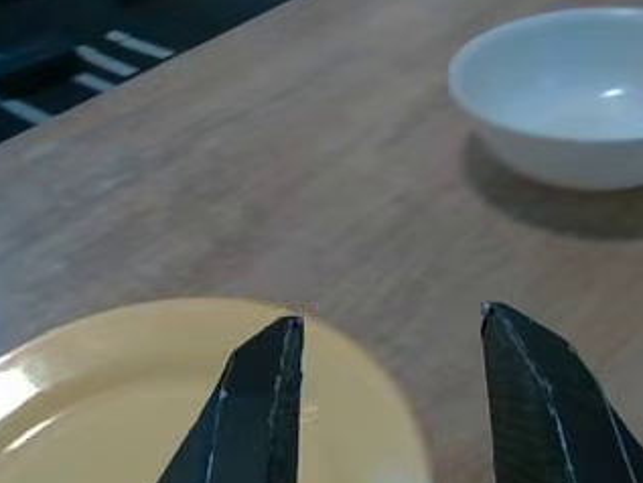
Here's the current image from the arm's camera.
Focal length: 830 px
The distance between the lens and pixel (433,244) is 0.387 m.
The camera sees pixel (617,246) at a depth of 0.363 m.
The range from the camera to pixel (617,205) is 0.388 m.
